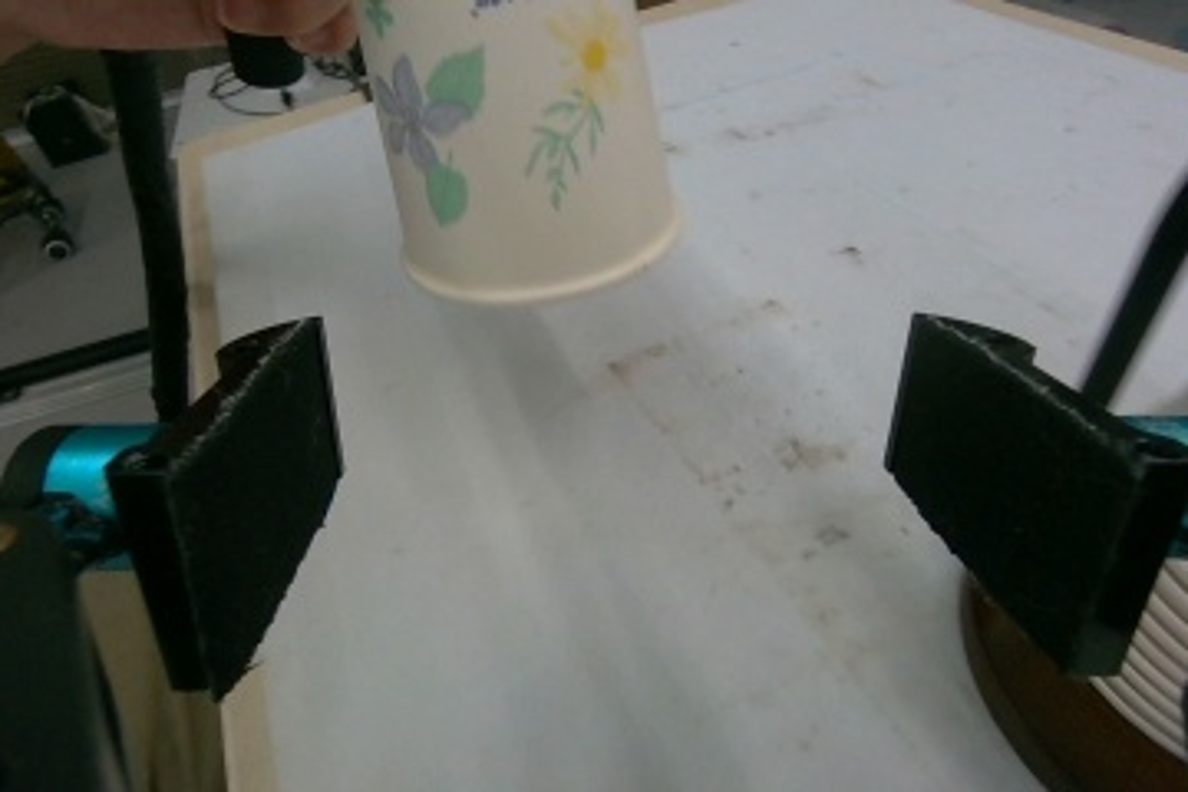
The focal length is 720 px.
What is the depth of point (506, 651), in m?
0.19
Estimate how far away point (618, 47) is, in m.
0.14
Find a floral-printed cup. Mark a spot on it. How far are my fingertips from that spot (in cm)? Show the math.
Where the fingertips would meet: pixel (613, 437), depth ≈ 11.2 cm
Floral-printed cup: pixel (519, 150), depth ≈ 14.3 cm
Forward = object depth - fingertip depth = 14.3 - 11.2 = 3.1 cm
Right of the fingertips ≈ -1.6 cm
Down from the fingertips ≈ -5.6 cm
Straight-line distance = √(forward² + right² + down²) = √(3.1² + (-1.6)² + (-5.6)²) = 6.6 cm
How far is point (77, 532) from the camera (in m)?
0.07
